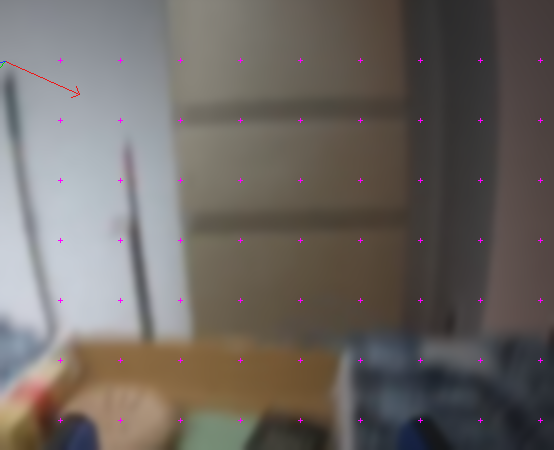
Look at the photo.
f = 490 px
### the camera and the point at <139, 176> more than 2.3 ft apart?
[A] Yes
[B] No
A

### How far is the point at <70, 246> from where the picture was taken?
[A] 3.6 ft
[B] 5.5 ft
B

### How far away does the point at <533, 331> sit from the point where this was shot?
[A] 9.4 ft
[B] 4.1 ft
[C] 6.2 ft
B

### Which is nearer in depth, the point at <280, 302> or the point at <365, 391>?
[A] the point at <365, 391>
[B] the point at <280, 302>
A

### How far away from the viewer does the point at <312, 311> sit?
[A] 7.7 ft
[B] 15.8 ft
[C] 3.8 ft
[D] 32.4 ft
C

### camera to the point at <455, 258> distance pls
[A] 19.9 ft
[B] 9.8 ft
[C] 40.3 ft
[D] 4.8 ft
D

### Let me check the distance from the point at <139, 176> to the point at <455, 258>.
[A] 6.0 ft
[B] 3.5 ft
B

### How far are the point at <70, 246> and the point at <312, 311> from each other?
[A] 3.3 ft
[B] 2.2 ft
A

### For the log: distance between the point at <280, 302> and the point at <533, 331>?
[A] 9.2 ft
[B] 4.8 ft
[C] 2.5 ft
C

